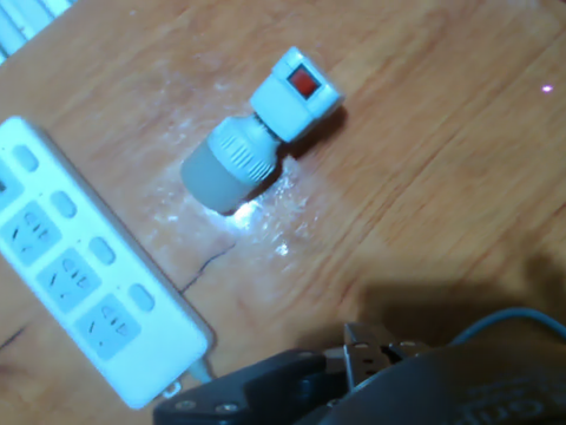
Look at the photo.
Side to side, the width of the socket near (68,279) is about 3.3 cm.
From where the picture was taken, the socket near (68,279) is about 37.0 cm away.
